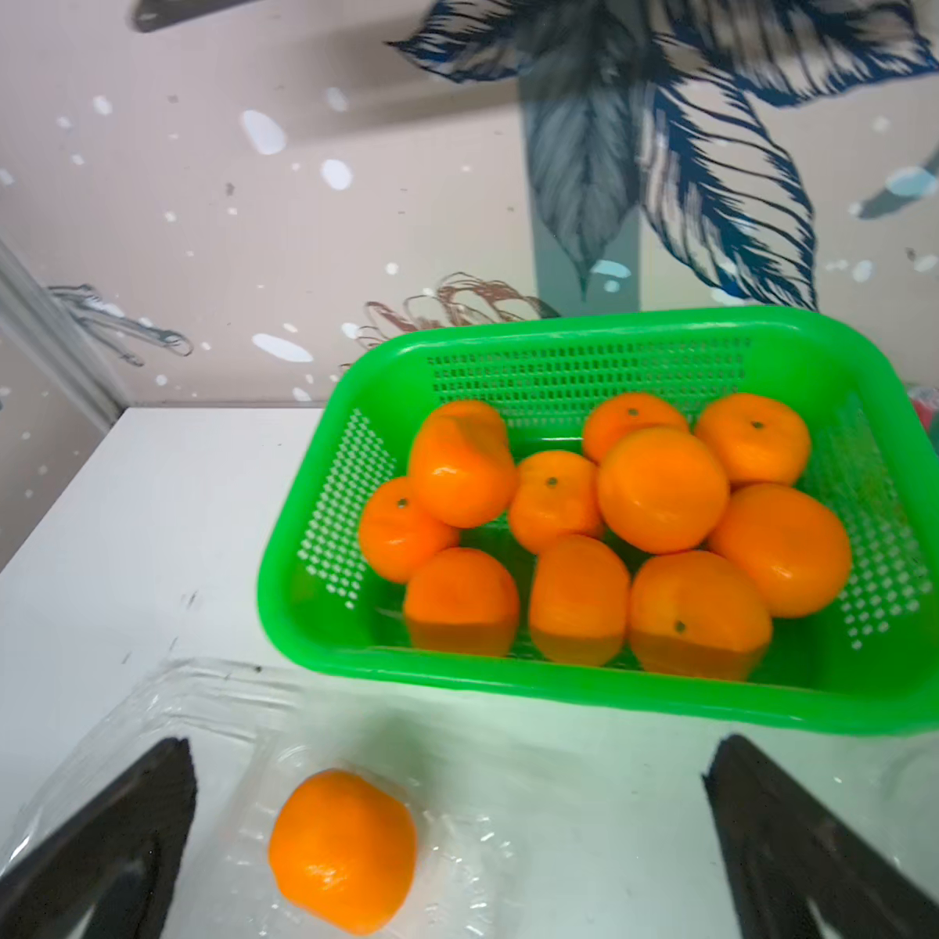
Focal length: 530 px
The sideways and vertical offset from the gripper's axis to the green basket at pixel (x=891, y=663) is 222 mm to the right and 116 mm down.
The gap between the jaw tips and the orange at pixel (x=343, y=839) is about 201 mm.
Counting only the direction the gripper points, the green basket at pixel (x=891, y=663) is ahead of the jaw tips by 136 mm.
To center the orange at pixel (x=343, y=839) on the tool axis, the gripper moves 53 mm to the left and 174 mm down.
